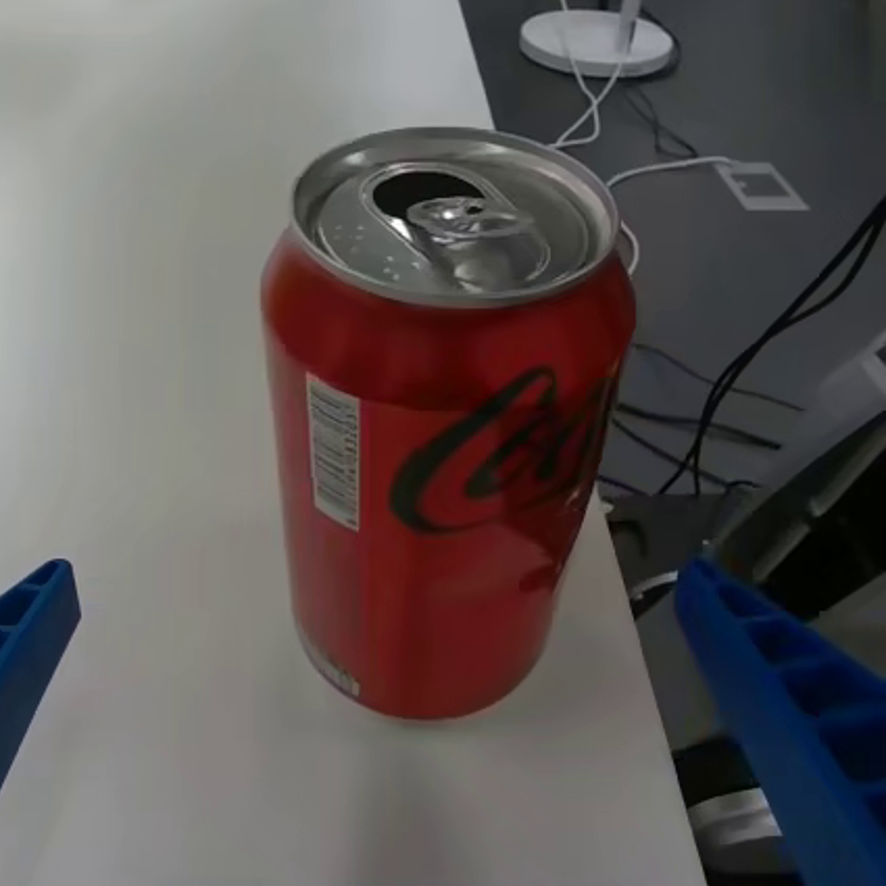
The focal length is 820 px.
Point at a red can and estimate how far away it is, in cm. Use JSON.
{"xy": [449, 407], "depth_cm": 12.2}
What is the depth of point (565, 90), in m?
2.290
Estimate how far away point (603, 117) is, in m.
2.148
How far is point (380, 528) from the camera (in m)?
0.142
